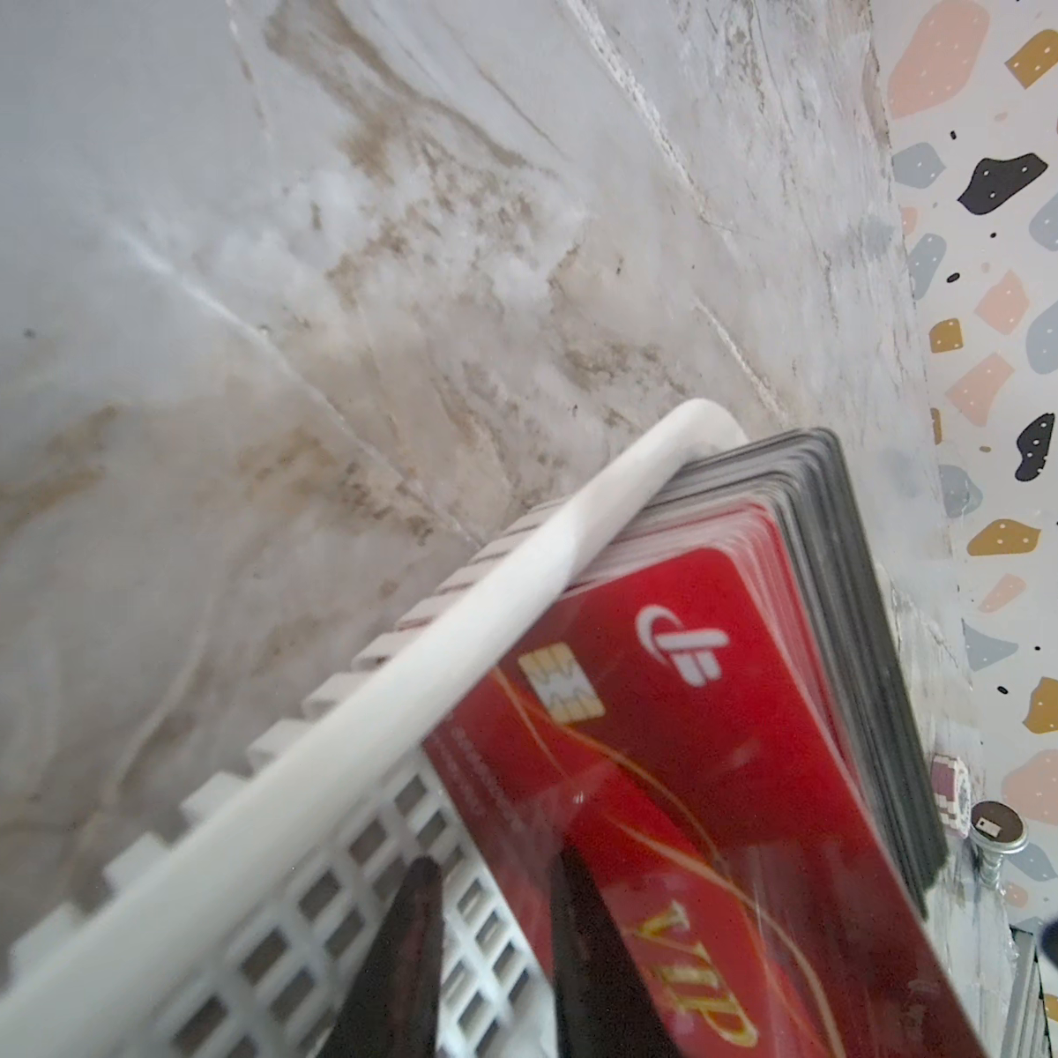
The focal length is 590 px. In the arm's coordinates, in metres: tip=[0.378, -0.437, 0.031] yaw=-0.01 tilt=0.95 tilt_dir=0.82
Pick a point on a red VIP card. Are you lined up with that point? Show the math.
Red VIP card: pixel (669, 715)
Spot straight below the gripper: (456, 870)
Offset right in the image ≈ -0.002 m
Offset up in the image ≈ 0.027 m
Image right, in the arm's axes = (cos(yaw), sin(yaw)) = (cos(-0.01), sin(-0.01)) = (1.000, -0.010)
Image up, in the arm's axes = (-sin(yaw), cos(yaw)) = (0.010, 1.000)
Move = offset right × image right + offset up × image up = -0.002 × (1.000, -0.010) + 0.027 × (0.010, 1.000) = (-0.002, 0.027) m
Target = tip + move = (0.378, -0.437) + (-0.002, 0.027) = (0.376, -0.410) m
Distance to move = √((-0.002)² + 0.027²) = 0.027 m
Lined up (within 0.02 m)? 0.027 ≥ 0.02, so no
